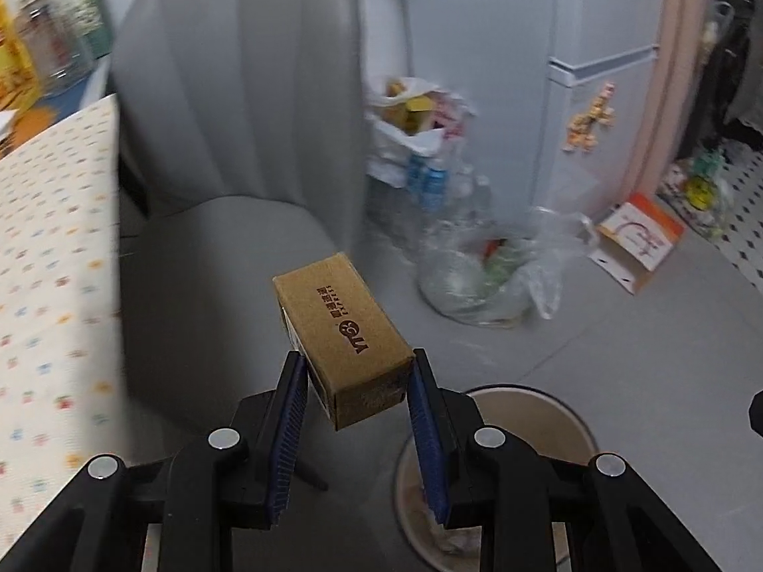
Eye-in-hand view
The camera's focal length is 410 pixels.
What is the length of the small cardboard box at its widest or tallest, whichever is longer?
Looks like 52 mm.
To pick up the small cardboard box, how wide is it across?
Probably around 26 mm.
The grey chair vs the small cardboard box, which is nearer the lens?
The small cardboard box, it seems.
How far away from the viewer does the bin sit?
Close to 411 mm.
